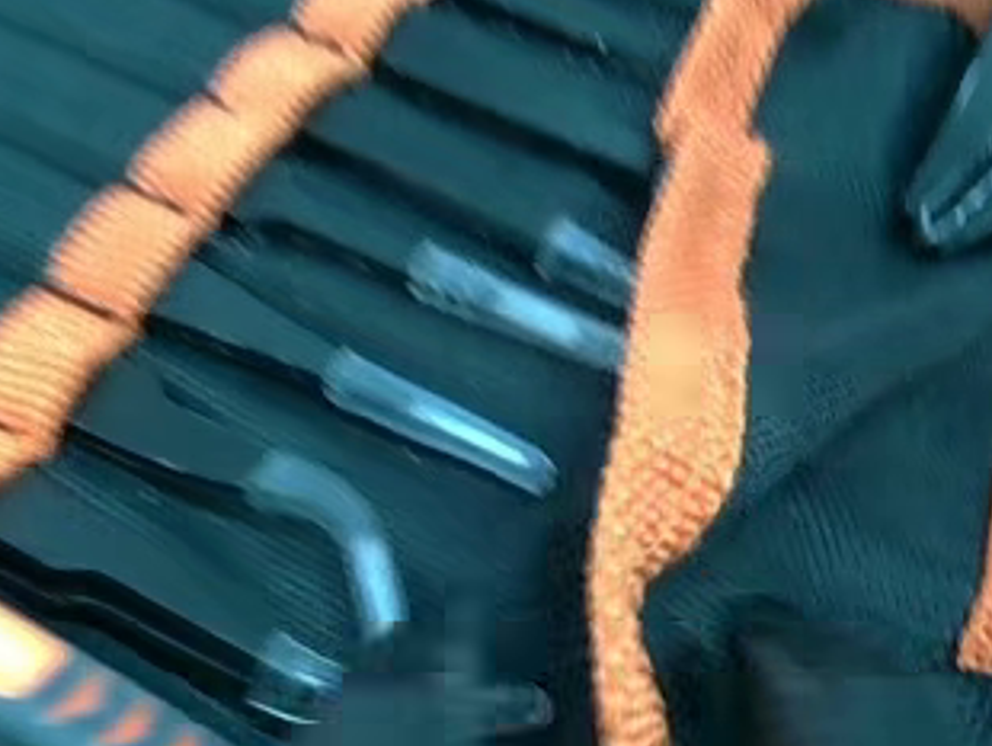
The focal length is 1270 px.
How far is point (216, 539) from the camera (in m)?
0.114
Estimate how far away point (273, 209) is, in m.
0.134
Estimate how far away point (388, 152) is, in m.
0.140
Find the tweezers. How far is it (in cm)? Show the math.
Pixel: (385, 421)
Edges: (172, 288), (555, 480)
Span in pixels = √((555 - 172)² + (480 - 288)²) = 428 px
Real span ≈ 4.3 cm
Depth = focal length · real span / span in pixels = 1270 · 4.3 / 428 = 12.8 cm
